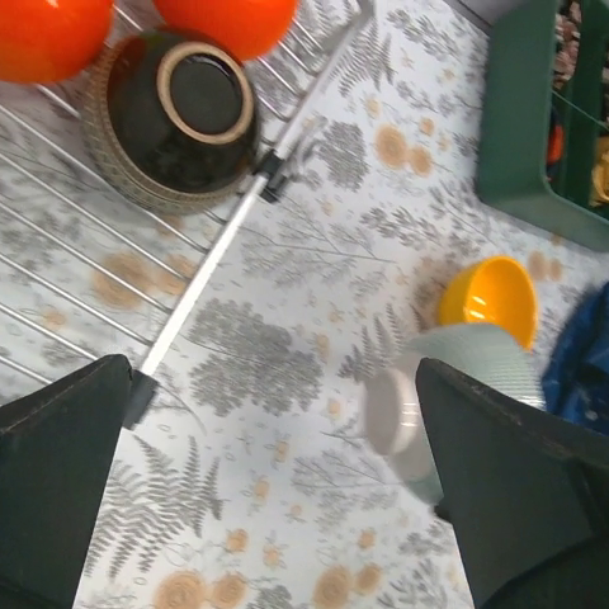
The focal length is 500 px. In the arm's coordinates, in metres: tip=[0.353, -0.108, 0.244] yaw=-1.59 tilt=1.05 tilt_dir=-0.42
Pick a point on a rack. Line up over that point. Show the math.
Rack: at (310, 56)
Going straight down, the gripper lands at: (92, 348)
Offset right in the picture ≈ 0.171 m
Offset up in the picture ≈ 0.250 m
Picture right, in the arm's axes = (cos(yaw), sin(yaw)) = (cos(-1.59), sin(-1.59)) = (-0.019, -1.000)
Picture up, in the arm's axes = (-sin(yaw), cos(yaw)) = (1.000, -0.019)
Move = offset right × picture right + offset up × picture up = 0.171 × (-0.019, -1.000) + 0.250 × (1.000, -0.019) = (0.247, -0.176) m
Target = tip + move = (0.353, -0.108) + (0.247, -0.176) = (0.600, -0.284) m
Length of the move = √(0.247² + (-0.176)²) = 0.303 m
Already lined up (within 0.02 m)? 0.303 ≥ 0.02, so no
